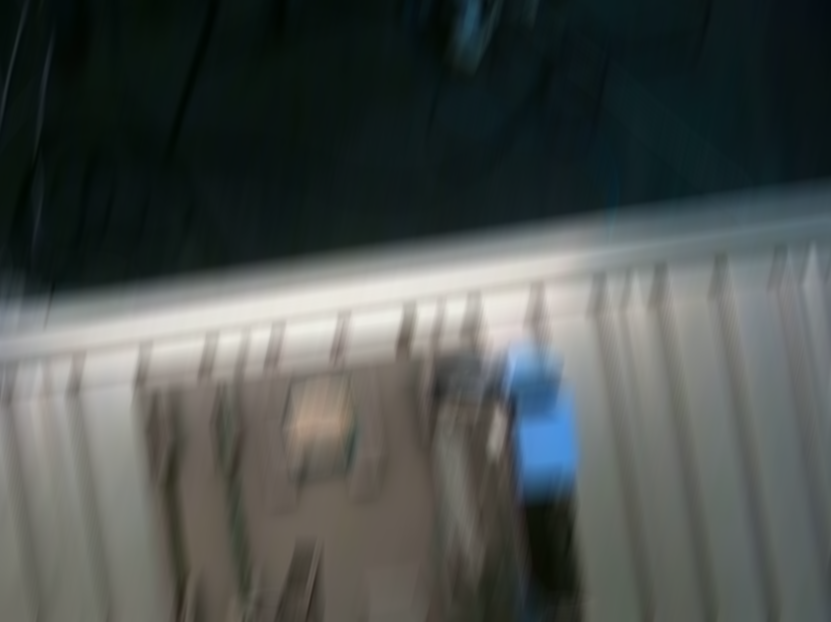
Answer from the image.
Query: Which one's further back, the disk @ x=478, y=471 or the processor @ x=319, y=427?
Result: The processor
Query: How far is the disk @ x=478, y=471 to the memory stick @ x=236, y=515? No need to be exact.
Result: 15 cm
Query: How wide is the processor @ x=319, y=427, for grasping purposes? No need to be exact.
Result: 4 cm
